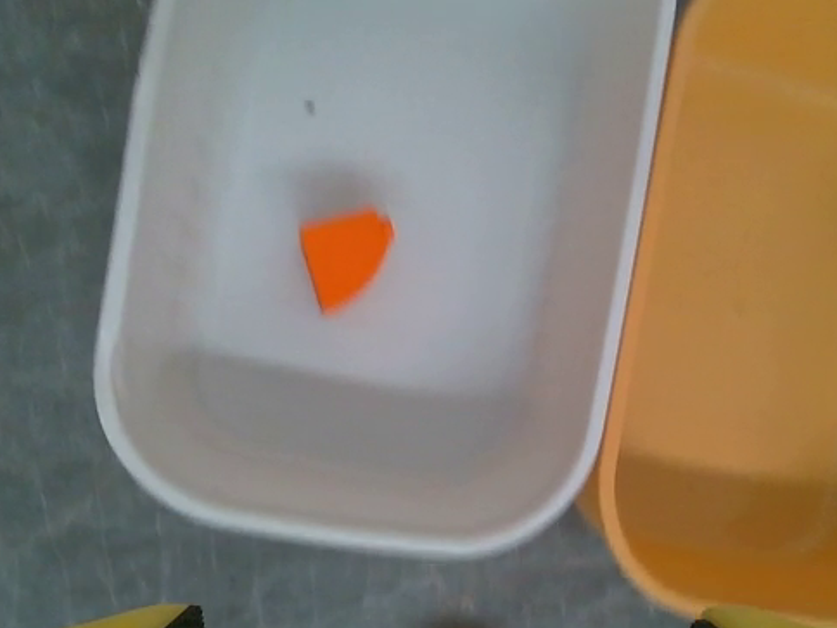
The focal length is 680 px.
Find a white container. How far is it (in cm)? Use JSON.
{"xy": [474, 102], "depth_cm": 28.3}
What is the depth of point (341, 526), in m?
0.216
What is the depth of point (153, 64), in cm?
20.0
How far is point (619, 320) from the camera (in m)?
0.232
